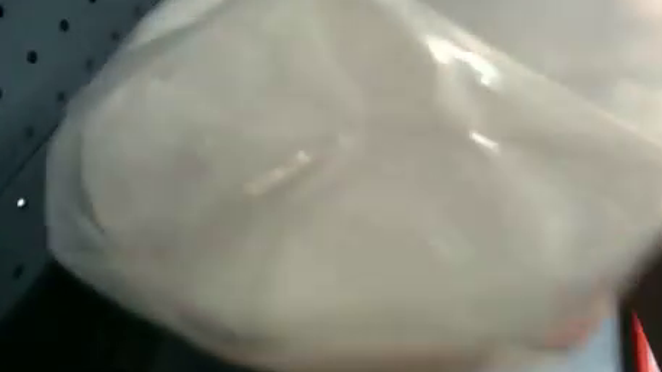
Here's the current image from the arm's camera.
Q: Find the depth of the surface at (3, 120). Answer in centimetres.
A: Around 24.2 centimeters
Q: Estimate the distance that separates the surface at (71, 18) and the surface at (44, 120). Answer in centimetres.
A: Around 5.9 centimeters
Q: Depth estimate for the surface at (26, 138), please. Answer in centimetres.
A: Around 25.5 centimeters
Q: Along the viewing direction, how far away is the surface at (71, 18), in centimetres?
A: Around 26.6 centimeters
